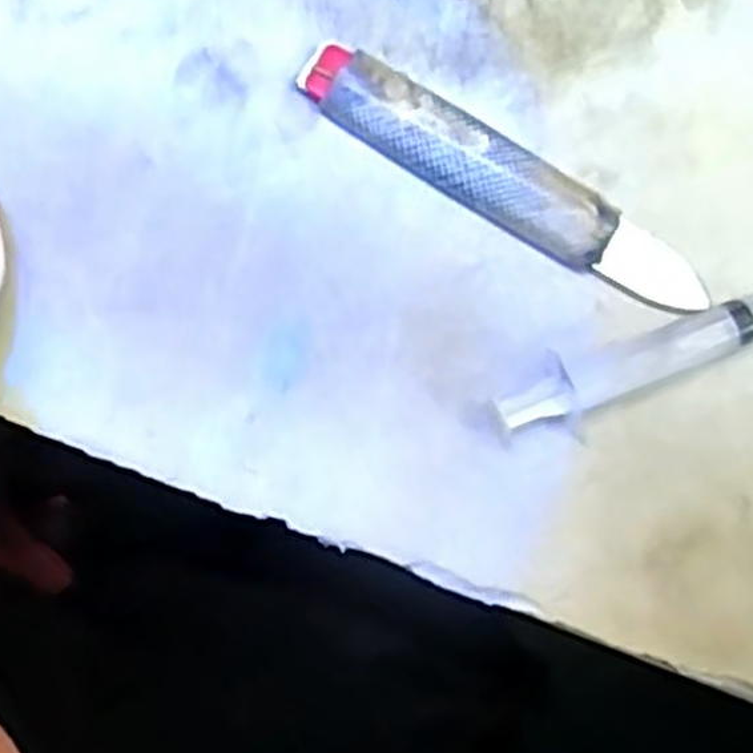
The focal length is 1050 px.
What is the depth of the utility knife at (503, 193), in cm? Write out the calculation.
Opposite edges: (306, 63), (706, 307)
True size across the line of sight ≈ 17.1 cm
Size in the image = √((706 − 306)² + (307 − 63)²) = 469 px
Distance from the camera = focal length × true size / size in the image = 1050 × 17.1 / 469 = 38.3 cm
